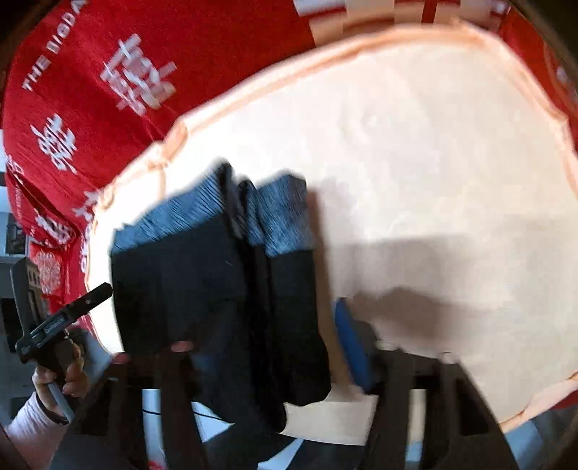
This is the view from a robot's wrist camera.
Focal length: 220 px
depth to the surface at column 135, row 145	37 cm.
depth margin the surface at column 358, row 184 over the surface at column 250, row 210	3 cm.
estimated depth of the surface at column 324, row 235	19 cm.
